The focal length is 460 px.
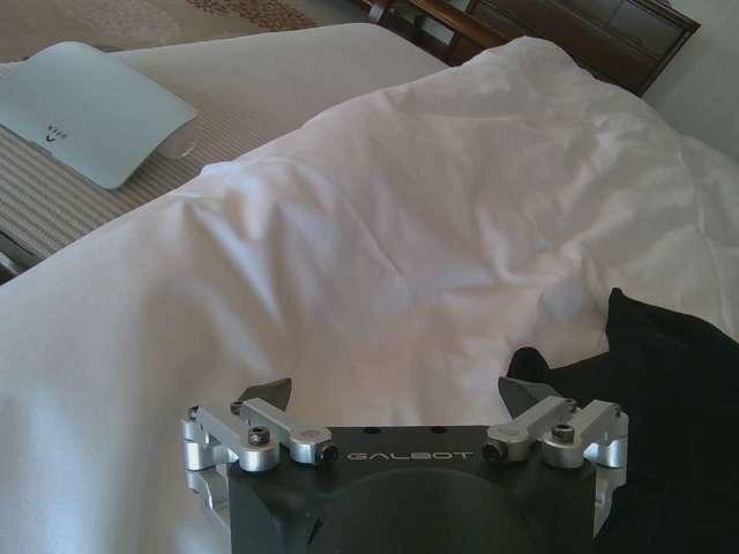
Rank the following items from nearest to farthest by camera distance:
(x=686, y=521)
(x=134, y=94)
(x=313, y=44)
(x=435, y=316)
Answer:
(x=686, y=521), (x=435, y=316), (x=134, y=94), (x=313, y=44)

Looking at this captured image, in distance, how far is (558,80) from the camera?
111.8 cm

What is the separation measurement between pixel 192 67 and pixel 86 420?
2.608 ft

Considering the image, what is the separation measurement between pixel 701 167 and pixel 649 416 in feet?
3.267

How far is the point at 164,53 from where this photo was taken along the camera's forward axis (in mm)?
798

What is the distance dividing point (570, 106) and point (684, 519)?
946 millimetres

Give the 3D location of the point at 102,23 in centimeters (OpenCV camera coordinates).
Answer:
(-98.0, -94.7, 165.3)

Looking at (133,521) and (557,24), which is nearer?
(133,521)

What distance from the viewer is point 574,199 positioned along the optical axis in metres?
0.578

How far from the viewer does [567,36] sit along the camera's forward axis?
2518mm

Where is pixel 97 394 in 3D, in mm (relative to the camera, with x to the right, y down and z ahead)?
(-98, 40, 162)

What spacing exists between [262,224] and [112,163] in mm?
348

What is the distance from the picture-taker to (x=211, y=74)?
31.50 inches

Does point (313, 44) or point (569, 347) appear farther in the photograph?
point (313, 44)

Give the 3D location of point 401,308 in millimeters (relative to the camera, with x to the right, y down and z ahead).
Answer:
(22, 19, 328)

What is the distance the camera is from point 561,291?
15.36 inches

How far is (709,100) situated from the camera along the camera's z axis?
276.5cm

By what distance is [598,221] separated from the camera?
1.842 feet

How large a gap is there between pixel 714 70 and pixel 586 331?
10.633 ft

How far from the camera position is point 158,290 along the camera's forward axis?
0.675 ft

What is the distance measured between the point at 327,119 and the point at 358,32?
1085mm

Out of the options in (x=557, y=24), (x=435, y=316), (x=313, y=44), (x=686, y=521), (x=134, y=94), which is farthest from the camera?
(x=557, y=24)

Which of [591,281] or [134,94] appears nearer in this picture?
[591,281]
